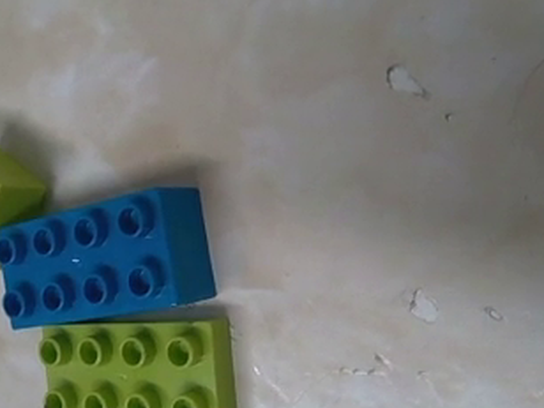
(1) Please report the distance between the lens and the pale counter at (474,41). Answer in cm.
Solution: 16.3 centimetres
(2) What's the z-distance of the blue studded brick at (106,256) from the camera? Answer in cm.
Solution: 18.9 centimetres
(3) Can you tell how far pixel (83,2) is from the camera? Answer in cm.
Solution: 21.6 centimetres
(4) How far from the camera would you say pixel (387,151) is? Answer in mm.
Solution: 172 millimetres
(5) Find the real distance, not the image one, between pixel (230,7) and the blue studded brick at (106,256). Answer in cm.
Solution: 7.6 centimetres
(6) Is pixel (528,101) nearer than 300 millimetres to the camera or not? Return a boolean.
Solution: true
